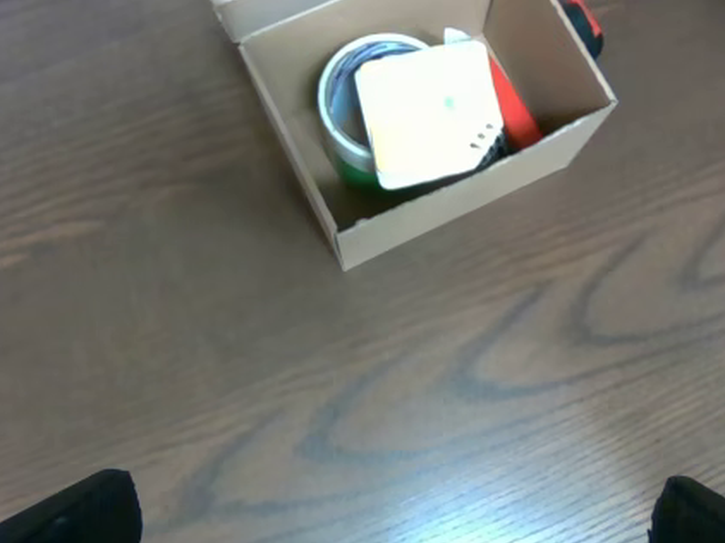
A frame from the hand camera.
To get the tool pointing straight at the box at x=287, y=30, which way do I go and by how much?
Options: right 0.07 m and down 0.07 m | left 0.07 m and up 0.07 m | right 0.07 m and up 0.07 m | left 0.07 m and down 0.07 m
left 0.07 m and up 0.07 m
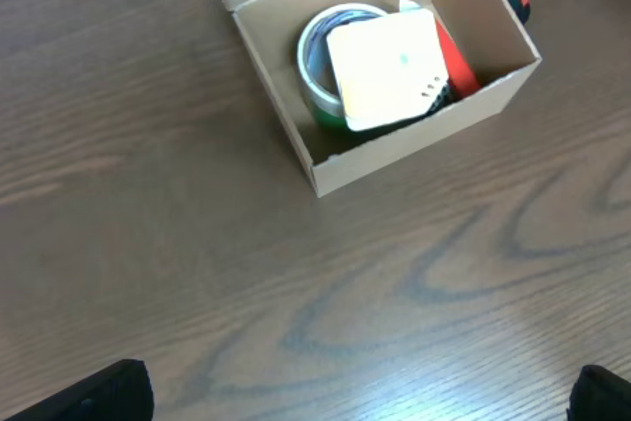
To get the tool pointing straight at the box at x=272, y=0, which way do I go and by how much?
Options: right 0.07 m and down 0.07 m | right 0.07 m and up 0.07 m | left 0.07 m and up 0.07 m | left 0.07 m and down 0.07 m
left 0.07 m and up 0.07 m
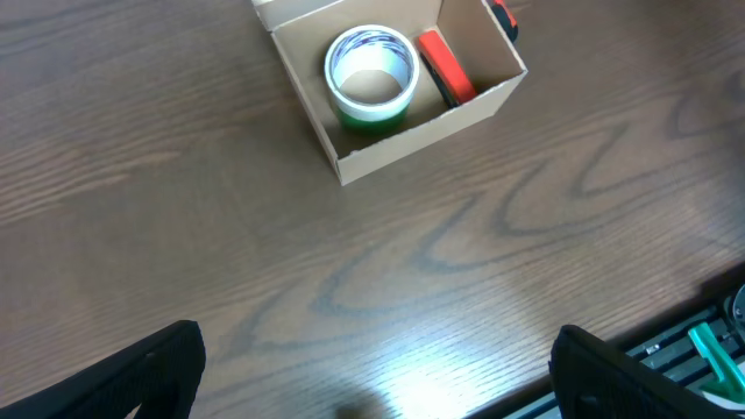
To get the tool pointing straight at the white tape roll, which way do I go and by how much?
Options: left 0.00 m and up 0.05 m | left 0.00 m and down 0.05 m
left 0.00 m and up 0.05 m
